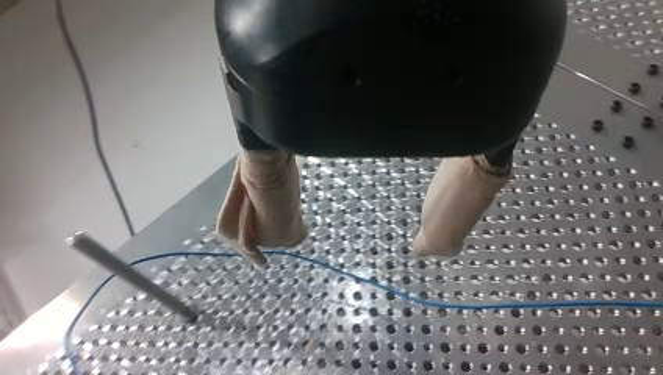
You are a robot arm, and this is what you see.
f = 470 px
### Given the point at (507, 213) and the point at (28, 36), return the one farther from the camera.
the point at (28, 36)

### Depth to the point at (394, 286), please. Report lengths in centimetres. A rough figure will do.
about 41 cm

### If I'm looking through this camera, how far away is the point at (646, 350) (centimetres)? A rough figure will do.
about 35 cm

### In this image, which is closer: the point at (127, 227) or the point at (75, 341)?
the point at (75, 341)

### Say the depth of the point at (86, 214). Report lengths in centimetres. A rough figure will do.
about 144 cm

